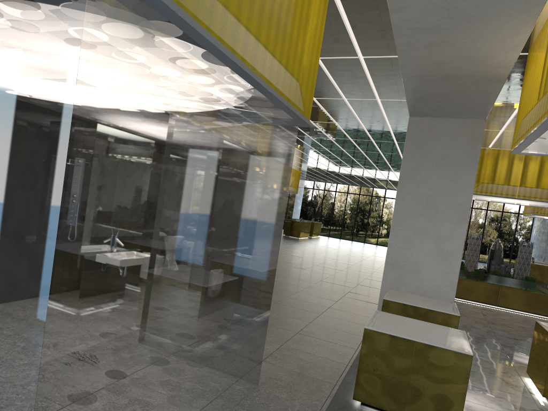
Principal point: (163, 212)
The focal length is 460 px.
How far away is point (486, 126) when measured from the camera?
44.8 ft

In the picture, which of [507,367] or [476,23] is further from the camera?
[507,367]

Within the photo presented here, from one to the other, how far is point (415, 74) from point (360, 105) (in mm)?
5228

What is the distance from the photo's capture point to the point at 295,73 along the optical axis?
5.65 m

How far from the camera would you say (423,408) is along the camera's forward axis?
6.04 metres

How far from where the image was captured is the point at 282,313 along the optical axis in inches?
449

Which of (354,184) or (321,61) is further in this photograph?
(354,184)

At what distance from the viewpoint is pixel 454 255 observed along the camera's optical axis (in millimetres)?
11011

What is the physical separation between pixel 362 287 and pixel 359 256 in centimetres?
1506

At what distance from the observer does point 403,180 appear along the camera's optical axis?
38.1 feet

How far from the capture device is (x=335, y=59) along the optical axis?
9687mm

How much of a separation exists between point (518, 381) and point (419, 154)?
5405 mm

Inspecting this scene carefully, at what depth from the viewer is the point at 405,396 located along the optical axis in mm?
6144

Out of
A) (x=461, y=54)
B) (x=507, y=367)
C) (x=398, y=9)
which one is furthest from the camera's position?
(x=507, y=367)

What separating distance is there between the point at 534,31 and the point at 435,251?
5672mm

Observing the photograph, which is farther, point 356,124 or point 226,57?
point 356,124

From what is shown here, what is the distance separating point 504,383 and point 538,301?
10924 mm

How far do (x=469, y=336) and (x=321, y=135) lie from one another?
1022 centimetres

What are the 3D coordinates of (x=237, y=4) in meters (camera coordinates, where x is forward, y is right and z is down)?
(3.96, 0.66, -1.81)

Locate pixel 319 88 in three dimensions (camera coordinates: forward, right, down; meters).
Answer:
(12.10, 4.15, -3.30)

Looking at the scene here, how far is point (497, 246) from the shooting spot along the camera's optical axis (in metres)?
20.6

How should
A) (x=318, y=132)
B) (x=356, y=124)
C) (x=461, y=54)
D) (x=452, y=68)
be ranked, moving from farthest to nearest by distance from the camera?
(x=318, y=132), (x=356, y=124), (x=452, y=68), (x=461, y=54)

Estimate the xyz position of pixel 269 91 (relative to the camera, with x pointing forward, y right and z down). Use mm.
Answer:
(4867, 1145, -1292)
